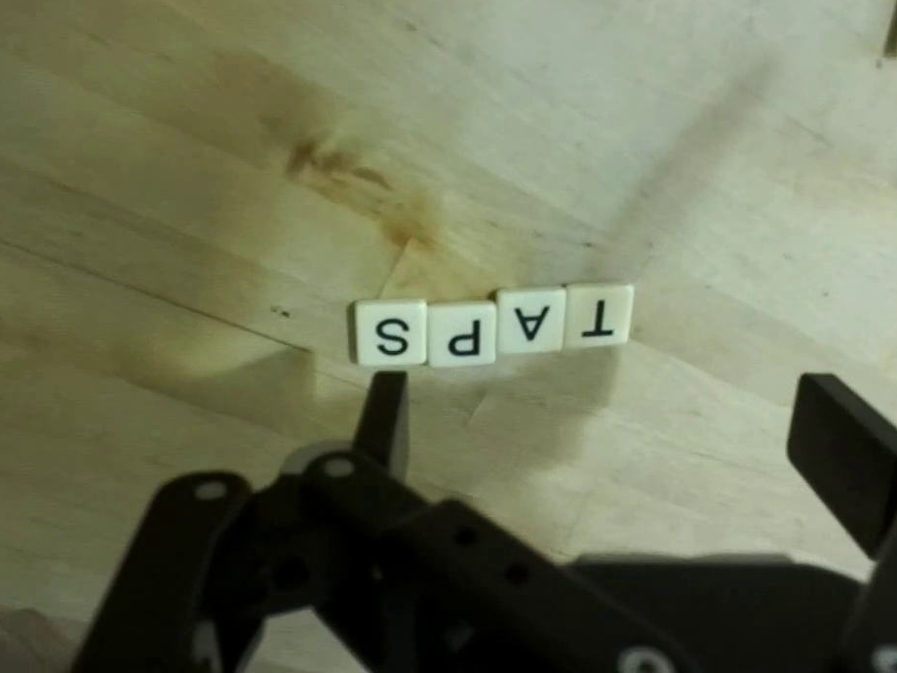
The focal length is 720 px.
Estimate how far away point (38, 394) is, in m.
0.189
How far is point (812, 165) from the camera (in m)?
0.187
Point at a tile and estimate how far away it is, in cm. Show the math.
Pixel: (528, 305)
Opposite edges: (498, 320), (564, 319)
Size in pixels = √((564 - 498)² + (320 - 319)²) = 66 px
Actual size ≈ 1.8 cm
Depth = focal length × actual size / size in pixels = 720 × 1.8 / 66 = 19.6 cm
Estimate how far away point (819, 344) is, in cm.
21.6
